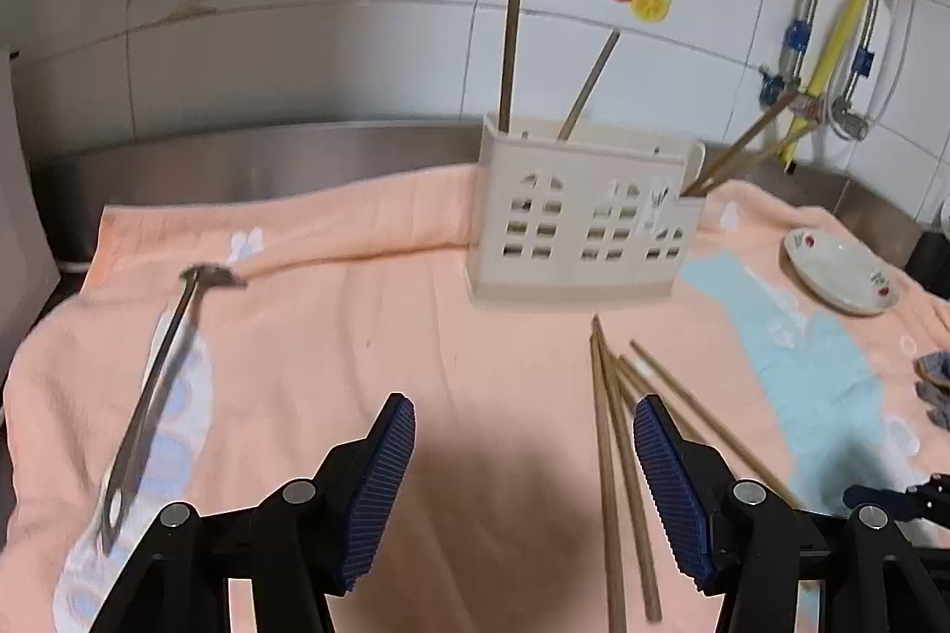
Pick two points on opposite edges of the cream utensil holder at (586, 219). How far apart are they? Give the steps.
Actual span ≈ 15.4 cm
Opposite edges: (580, 305), (593, 123)
Span in the image = √((593 - 580)² + (305 - 123)²) = 182 px
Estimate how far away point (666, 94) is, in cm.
45.0
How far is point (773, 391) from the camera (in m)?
0.333
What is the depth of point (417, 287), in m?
0.367
